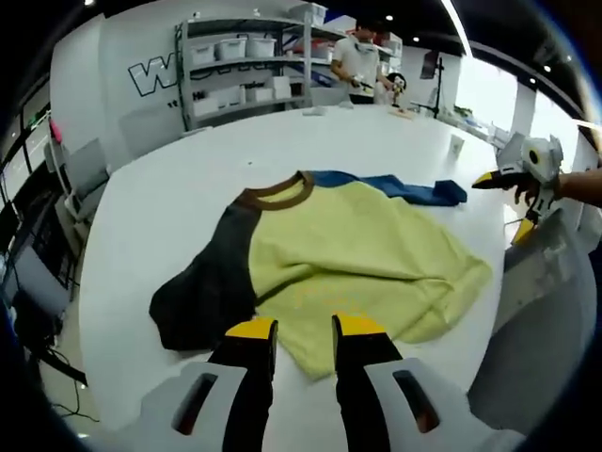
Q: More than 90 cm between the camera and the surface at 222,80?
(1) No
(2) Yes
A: (2)
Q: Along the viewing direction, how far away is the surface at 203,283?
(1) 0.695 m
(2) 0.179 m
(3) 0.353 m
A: (2)
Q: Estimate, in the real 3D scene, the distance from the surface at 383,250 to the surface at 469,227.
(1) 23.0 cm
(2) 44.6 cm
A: (1)
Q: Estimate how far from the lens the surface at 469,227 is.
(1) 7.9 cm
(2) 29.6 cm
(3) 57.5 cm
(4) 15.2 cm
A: (2)
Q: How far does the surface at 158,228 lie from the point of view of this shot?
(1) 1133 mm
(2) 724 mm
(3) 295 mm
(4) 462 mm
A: (3)
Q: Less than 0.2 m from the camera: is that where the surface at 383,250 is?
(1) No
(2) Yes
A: (1)
